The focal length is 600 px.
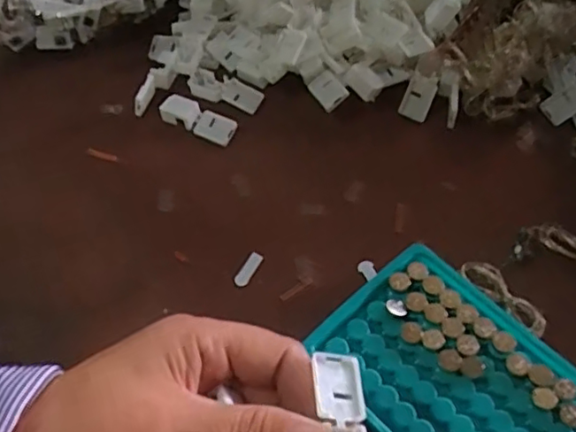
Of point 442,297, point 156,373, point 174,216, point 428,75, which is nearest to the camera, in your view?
point 156,373

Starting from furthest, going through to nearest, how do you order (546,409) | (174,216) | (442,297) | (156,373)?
(174,216)
(442,297)
(546,409)
(156,373)

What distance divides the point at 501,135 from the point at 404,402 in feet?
0.687

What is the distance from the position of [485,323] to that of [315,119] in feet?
0.612

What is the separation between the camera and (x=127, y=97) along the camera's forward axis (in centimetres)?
44.4

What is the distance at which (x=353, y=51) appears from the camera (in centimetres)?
44.8

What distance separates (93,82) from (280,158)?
6.49 inches

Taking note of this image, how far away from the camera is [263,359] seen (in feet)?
0.805

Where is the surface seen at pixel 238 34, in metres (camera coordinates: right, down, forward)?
(-0.038, -0.138, 0.453)

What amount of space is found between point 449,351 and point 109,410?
6.86 inches

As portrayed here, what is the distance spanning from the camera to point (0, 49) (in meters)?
0.494

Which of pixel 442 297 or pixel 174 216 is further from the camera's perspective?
pixel 174 216

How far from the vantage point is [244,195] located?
396mm

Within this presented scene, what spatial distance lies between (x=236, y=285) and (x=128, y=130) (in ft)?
0.500

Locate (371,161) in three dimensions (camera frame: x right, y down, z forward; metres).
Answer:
(0.057, -0.037, 0.411)

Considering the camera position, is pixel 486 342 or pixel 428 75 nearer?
pixel 486 342

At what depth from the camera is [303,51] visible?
42.7 cm

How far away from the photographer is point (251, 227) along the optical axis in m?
0.380

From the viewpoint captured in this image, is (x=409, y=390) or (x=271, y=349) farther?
(x=409, y=390)

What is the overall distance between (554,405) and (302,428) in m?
0.146

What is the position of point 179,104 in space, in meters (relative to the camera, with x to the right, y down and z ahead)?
(-0.078, -0.081, 0.430)

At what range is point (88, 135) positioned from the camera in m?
0.434

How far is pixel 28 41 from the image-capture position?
0.473 metres
